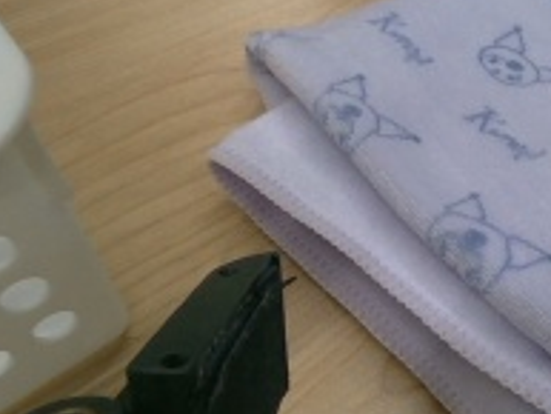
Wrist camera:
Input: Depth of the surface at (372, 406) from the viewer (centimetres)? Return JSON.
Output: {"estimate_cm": 14.9}
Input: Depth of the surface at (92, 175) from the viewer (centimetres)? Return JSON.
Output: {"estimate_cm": 20.6}
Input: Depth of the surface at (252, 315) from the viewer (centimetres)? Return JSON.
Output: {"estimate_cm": 8.7}
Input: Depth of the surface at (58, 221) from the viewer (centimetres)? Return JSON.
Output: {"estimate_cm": 12.8}
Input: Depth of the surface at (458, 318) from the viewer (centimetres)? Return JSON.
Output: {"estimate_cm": 13.2}
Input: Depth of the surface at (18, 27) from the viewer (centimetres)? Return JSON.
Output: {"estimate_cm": 25.4}
